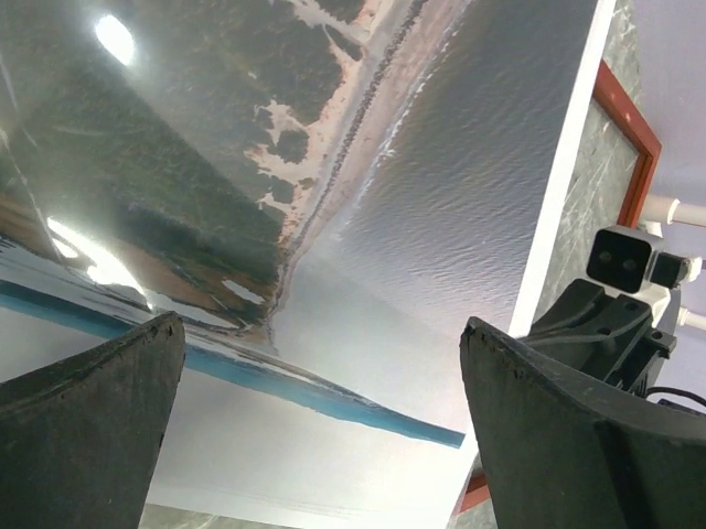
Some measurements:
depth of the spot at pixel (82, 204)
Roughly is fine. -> 171 millimeters
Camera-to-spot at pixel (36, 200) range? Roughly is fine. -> 161 millimeters
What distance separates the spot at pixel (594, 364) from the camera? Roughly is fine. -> 306 millimeters
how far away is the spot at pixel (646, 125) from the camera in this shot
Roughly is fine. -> 540 millimeters
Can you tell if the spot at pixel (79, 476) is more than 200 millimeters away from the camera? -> No
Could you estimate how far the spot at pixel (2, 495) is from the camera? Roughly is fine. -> 68 millimeters
